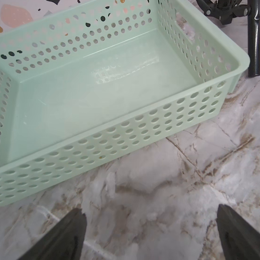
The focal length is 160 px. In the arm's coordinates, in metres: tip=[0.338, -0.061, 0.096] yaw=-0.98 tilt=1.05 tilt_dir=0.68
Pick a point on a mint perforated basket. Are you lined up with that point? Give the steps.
Mint perforated basket: at (241, 65)
Spot straight below the gripper: (163, 220)
Gap right in the picture ≈ 0.084 m
Gap up in the picture ≈ 0.113 m
Picture right, in the arm's axes = (cos(yaw), sin(yaw)) = (cos(-0.98), sin(-0.98)) = (0.557, -0.830)
Picture up, in the arm's axes = (-sin(yaw), cos(yaw)) = (0.830, 0.557)
Move = gap right × picture right + gap up × picture up = 0.084 × (0.557, -0.830) + 0.113 × (0.830, 0.557) = (0.141, -0.007) m
New position = tip + move = (0.338, -0.061) + (0.141, -0.007) = (0.479, -0.068) m
Distance to move = √(0.141² + (-0.007)²) = 0.141 m
Lined up (within 0.02 m)? 0.141 ≥ 0.02, so no
